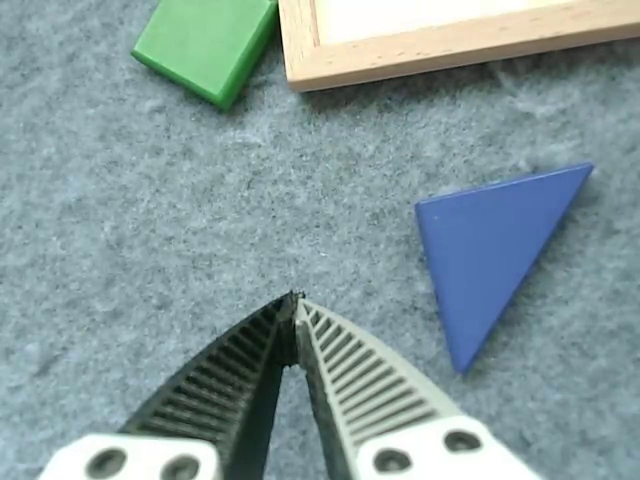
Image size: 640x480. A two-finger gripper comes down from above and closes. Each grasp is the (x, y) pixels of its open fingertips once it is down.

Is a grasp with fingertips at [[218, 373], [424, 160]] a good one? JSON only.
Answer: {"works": false, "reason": "slips"}

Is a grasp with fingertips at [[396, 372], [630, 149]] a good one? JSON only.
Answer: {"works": true}

